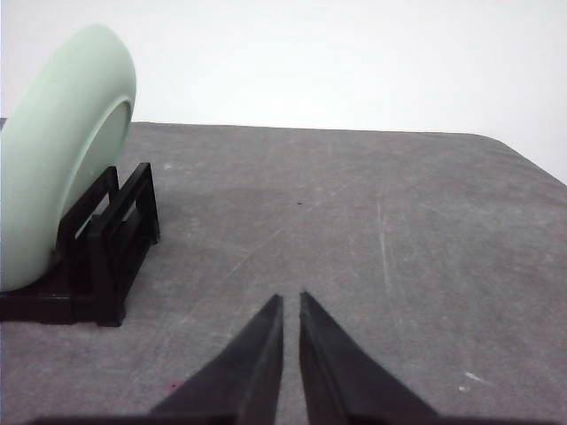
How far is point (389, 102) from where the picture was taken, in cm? 70 cm
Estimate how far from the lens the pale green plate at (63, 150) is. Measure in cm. 22 cm
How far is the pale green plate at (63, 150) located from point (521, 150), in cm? 77 cm
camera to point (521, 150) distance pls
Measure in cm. 75 cm
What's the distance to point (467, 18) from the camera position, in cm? 64 cm
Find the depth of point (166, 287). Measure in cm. 33 cm
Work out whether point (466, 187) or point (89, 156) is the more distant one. Point (466, 187)
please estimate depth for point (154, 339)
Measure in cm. 28 cm
